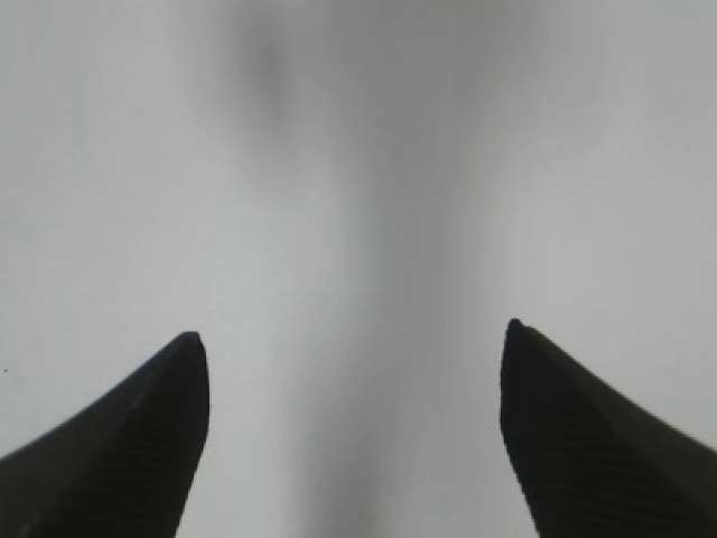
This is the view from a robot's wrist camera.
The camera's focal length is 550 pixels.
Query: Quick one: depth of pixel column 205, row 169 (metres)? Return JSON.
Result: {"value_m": 0.212}
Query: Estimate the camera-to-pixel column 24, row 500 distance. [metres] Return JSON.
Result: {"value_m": 0.064}
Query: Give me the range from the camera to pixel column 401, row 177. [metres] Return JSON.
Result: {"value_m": 0.215}
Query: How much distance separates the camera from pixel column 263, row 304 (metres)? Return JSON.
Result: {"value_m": 0.228}
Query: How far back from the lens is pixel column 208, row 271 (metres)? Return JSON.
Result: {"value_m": 0.224}
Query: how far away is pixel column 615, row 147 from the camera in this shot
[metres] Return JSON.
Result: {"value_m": 0.213}
